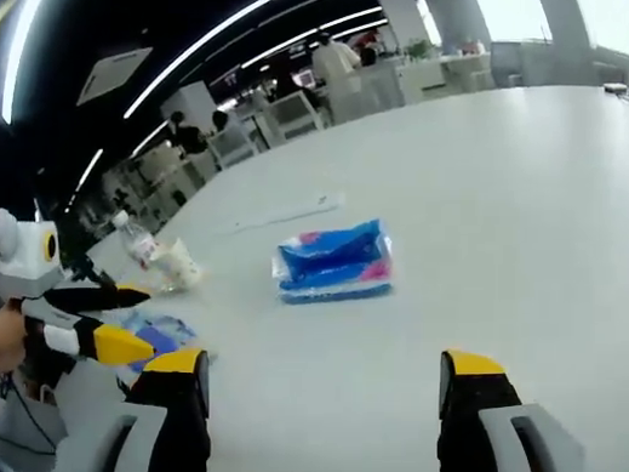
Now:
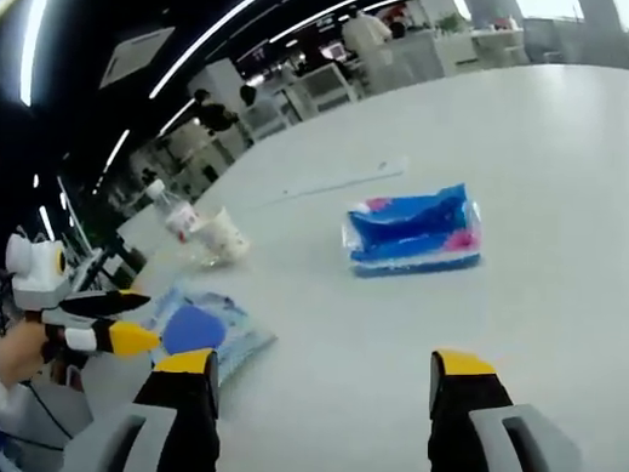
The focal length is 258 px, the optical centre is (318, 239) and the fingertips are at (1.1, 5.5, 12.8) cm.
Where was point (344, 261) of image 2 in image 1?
[275, 290]
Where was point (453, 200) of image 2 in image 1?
[367, 236]
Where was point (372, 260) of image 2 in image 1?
[298, 289]
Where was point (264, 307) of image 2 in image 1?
[211, 330]
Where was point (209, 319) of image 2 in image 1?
[164, 339]
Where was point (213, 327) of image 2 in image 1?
[168, 346]
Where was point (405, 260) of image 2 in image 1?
[325, 289]
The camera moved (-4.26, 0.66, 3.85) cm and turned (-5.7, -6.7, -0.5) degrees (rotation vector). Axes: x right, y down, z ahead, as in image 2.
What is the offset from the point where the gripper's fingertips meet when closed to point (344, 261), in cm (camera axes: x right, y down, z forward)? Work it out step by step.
Match in image 1: (275, 290)
Lens distortion: small
Corrected for the turn = (275, 290) rotated by (5.7, 6.7, 0.5) degrees = (306, 263)
Shift in x = 306 - 344 = -38 px
Pixels from centre = 306 - 318 = -12 px
Depth = (focal length * move right - pixels from centre * move ahead) / shift = (258 * (-4.26) - (-12) * 3.85) / (-38) = (-1099.08 - (-46.2)) / (-38) = -1052.88 / (-38) = 27.7 cm
Right of the camera = (x - centre x) * depth / focal length = (344 - 318) * 27.7 / 258 = 2.8 cm
Down from the camera = (y - centre y) * depth / focal length = (261 - 239) * 27.7 / 258 = 2.4 cm
From the fingertips = (right, down, depth) - fingertips = (2.8, 2.4, 27.7) - (1.1, 5.5, 12.8) = (1.7, -3.1, 14.9) cm
Between the fingers? no
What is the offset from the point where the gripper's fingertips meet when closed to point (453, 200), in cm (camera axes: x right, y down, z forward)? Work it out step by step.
Match in image 1: (367, 236)
Lens distortion: too large to triangulate
Depth by eye ≈ 21.8 cm
Right of the camera ≈ 12.8 cm
Down from the camera ≈ -3.6 cm
From the fingertips = (right, down, depth) - fingertips = (12.8, -3.6, 21.8) - (1.1, 5.5, 12.8) = (11.7, -9.1, 9.0) cm
Between the fingers? no
